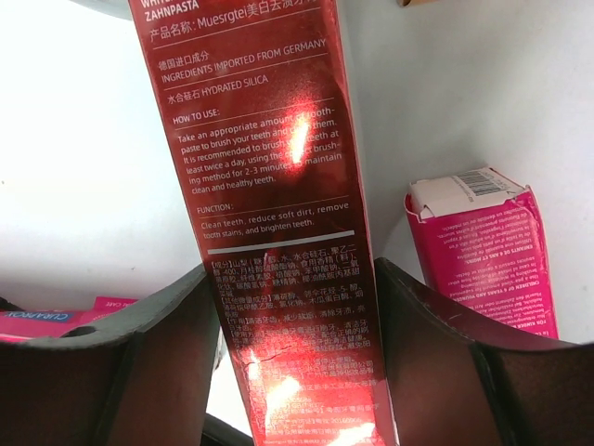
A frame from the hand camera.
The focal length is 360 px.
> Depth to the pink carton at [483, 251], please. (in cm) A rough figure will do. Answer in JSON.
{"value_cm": 12}
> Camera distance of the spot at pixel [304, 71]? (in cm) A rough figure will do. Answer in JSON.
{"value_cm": 9}
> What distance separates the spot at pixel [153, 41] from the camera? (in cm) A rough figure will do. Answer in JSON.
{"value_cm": 10}
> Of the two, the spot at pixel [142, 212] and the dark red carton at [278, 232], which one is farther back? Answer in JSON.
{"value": "spot at pixel [142, 212]"}
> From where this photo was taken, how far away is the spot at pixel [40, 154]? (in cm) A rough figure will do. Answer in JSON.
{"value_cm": 16}
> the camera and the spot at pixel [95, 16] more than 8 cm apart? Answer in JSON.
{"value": true}
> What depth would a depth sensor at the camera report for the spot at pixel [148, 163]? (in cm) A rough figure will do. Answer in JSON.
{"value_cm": 16}
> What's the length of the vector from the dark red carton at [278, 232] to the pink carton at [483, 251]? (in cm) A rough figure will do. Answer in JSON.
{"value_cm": 7}
